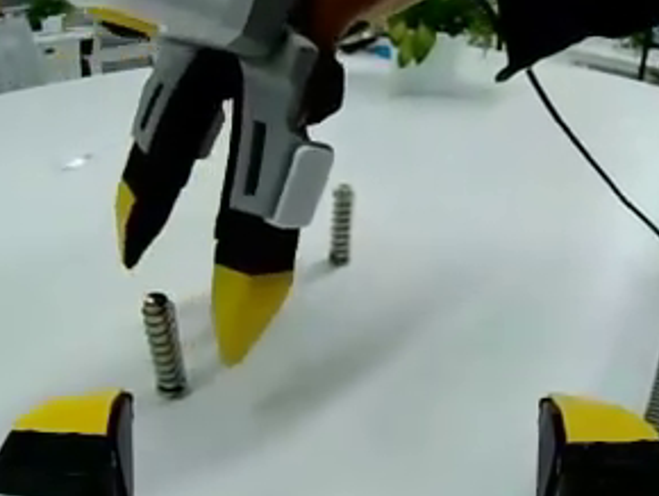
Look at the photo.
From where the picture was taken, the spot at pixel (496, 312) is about 30.3 centimeters away.
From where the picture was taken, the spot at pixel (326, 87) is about 17.9 centimeters away.
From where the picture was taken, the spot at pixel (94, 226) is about 38.1 centimeters away.
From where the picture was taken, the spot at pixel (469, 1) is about 79.1 centimeters away.
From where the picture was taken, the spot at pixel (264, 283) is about 18.8 centimeters away.
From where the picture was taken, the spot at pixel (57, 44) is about 232.9 centimeters away.
